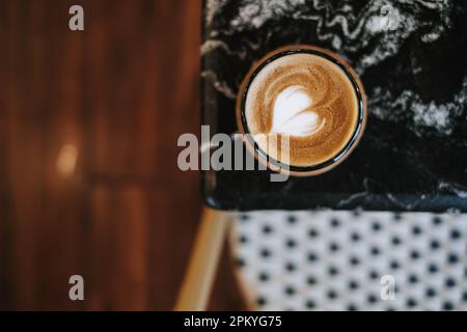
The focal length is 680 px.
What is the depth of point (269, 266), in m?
0.569
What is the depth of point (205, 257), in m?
0.557
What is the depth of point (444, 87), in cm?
45.6
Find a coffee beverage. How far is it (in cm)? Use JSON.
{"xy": [303, 108], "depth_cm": 42.9}
